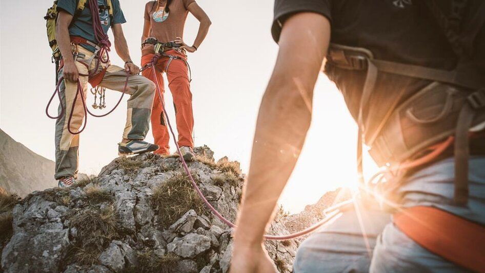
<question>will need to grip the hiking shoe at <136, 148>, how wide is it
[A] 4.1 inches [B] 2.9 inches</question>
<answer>A</answer>
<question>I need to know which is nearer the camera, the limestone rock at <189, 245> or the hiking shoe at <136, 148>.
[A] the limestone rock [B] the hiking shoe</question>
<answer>A</answer>
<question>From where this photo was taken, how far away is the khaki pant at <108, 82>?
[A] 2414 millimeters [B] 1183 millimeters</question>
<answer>A</answer>
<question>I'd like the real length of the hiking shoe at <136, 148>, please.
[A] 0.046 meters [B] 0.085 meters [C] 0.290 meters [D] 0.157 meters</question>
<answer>C</answer>
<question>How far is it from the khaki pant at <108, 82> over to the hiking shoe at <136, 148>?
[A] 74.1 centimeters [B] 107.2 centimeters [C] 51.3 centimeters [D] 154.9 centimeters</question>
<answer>C</answer>
